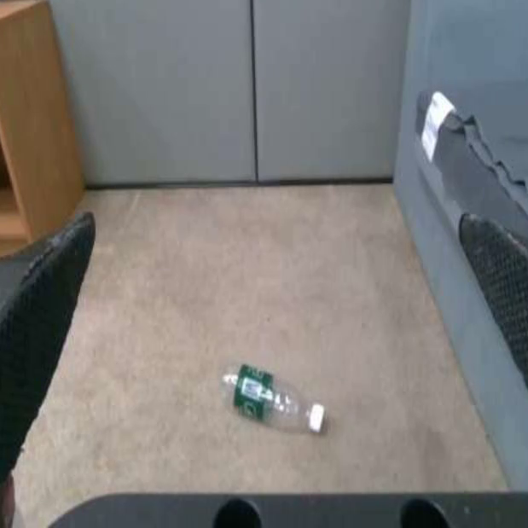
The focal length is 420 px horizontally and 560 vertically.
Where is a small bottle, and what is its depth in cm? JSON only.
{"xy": [273, 401], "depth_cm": 72.7}
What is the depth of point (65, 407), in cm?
78.4
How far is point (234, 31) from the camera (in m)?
1.20
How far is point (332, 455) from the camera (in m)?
0.68
